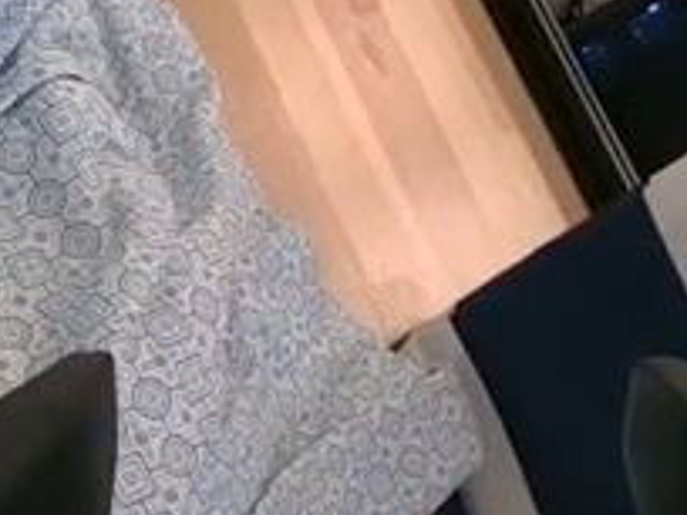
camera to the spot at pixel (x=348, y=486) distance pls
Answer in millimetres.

248

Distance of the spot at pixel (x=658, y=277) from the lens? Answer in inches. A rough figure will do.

10

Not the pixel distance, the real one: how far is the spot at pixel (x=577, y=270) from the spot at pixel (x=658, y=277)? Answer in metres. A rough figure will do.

0.02

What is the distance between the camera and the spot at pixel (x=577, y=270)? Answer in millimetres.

275

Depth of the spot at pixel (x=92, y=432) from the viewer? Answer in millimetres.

90

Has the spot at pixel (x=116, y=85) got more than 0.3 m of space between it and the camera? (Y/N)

N

